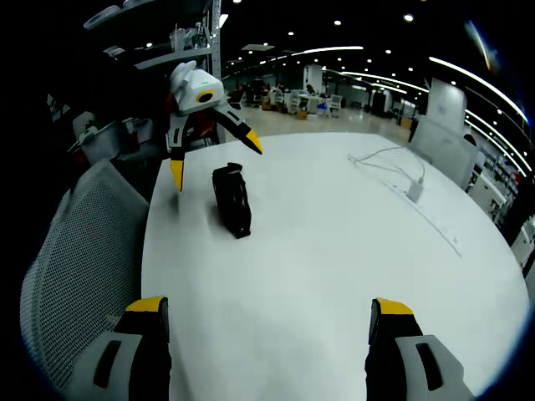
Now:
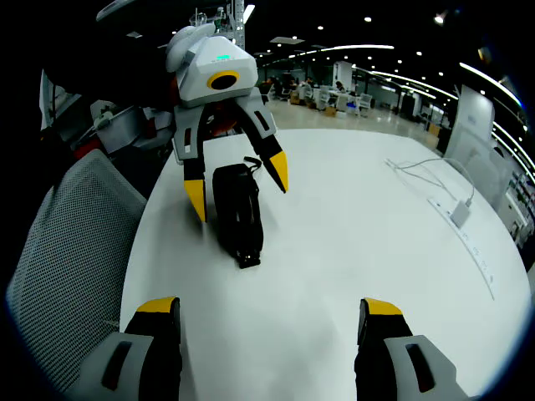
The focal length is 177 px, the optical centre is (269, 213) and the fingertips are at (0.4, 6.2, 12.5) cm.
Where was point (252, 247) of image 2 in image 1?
[244, 222]
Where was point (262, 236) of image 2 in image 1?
[250, 216]
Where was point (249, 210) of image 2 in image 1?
[241, 195]
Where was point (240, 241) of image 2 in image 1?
[235, 218]
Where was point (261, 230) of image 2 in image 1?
[249, 211]
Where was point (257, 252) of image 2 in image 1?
[248, 227]
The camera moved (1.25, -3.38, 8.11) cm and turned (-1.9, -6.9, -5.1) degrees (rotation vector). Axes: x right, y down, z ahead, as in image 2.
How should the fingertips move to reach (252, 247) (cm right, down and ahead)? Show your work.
In image 1: (244, 222)
Lens distortion: small
With the camera's turn undone = (244, 222) rotated by (1.9, 6.9, 5.1) degrees = (265, 215)
Disparity in y = 215 - 247 = -32 px
Pixels from centre = 215 - 213 = 2 px
Depth = (focal length × move down - pixels from centre × move ahead) / disparity = (177 × (-3.38) - 2 × 8.11) / (-32) = (-598.26 - 16.22) / (-32) = -614.48 / (-32) = 19.2 cm
Right of the camera = (x - centre x) × depth / focal length = (252 - 269) × 19.2 / 177 = -1.8 cm
Down from the camera = (y - centre y) × depth / focal length = (247 - 213) × 19.2 / 177 = 3.7 cm
Offset = (right, down, depth) - fingertips = (-1.8, 3.7, 19.2) - (0.4, 6.2, 12.5) = (-2.2, -2.5, 6.7) cm
Is that point where the fingertips would close? no
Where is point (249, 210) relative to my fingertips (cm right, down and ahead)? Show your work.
In image 1: (241, 195)
Lens distortion: too large to triangulate
Depth ≈ 17.8 cm
Right of the camera = (x - centre x) × depth / focal length = (249 - 269) × 17.8 / 177 = -2.0 cm
Down from the camera = (y - centre y) × depth / focal length = (210 - 213) × 17.8 / 177 = -0.3 cm
Offset = (right, down, depth) - fingertips = (-2.0, -0.3, 17.8) - (0.4, 6.2, 12.5) = (-2.4, -6.5, 5.3) cm
Is that point where the fingertips would close? no
